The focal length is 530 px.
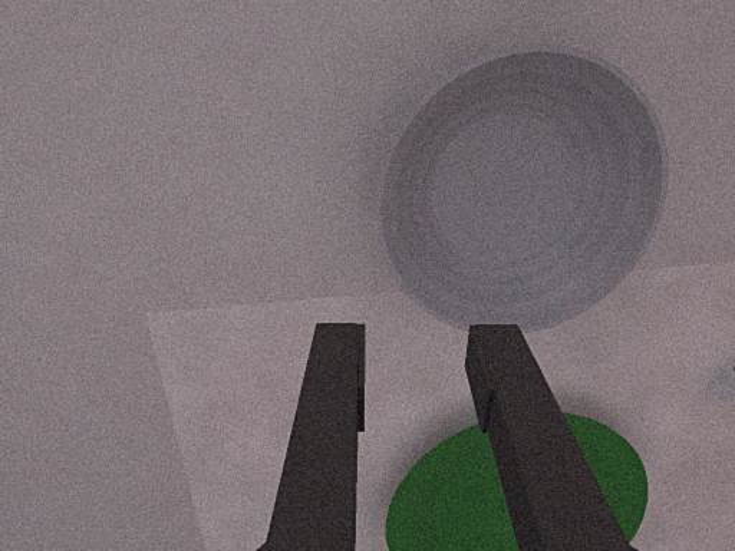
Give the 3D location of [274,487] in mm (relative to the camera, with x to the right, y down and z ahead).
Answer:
(-62, 142, 358)

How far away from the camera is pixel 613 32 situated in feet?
0.86

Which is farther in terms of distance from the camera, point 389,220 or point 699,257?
point 699,257

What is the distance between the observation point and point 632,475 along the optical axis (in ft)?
1.19

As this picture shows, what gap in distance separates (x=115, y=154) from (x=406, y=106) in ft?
0.48

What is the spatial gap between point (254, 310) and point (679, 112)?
0.25 m

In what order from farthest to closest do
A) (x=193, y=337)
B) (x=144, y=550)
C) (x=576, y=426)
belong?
(x=144, y=550)
(x=576, y=426)
(x=193, y=337)

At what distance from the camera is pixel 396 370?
1.079 ft

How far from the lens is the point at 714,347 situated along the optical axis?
341 mm

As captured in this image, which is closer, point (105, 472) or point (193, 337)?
point (193, 337)

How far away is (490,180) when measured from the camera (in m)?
0.28

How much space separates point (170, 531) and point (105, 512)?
0.145ft

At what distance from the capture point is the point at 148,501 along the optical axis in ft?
1.16

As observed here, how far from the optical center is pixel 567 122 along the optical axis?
268 mm

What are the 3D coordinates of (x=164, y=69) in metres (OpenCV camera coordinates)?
(-0.096, -0.097, 0.252)

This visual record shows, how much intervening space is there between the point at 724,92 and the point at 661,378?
0.18m

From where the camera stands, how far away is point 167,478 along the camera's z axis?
1.141 ft
